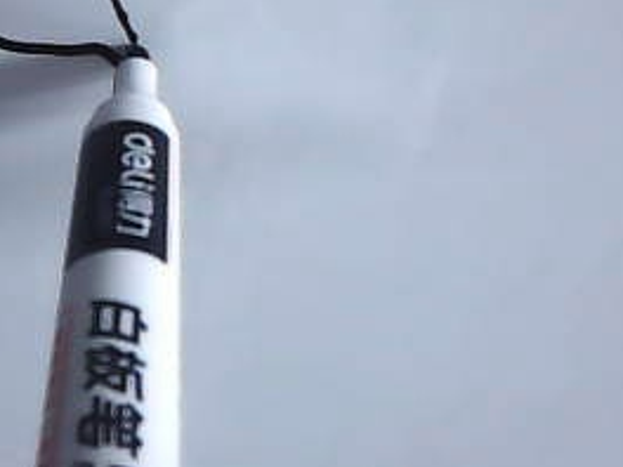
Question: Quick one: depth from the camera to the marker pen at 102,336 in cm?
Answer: 10.5 centimeters

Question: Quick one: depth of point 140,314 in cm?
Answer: 10.9 centimeters

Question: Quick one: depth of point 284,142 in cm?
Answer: 18.8 centimeters

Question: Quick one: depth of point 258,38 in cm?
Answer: 17.5 centimeters

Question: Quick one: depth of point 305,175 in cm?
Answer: 19.2 centimeters

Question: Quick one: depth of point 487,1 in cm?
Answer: 16.5 centimeters

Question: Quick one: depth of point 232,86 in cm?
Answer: 18.2 centimeters

